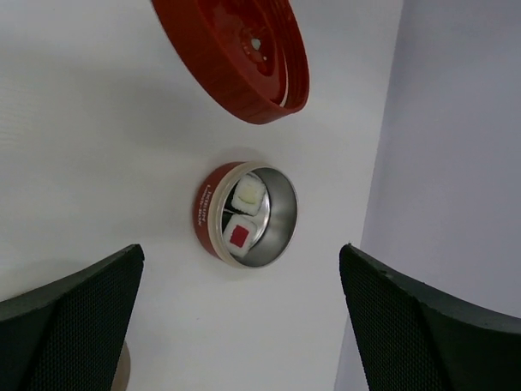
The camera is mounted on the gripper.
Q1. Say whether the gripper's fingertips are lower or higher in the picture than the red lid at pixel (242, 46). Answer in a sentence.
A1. In the picture, the gripper's fingertips appear lower than the red lid at pixel (242, 46).

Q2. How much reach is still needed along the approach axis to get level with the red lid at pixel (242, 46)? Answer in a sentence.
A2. The along-axis distance from the fingertips to the red lid at pixel (242, 46) works out to 9.7 centimeters.

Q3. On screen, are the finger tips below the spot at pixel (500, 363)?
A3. No.

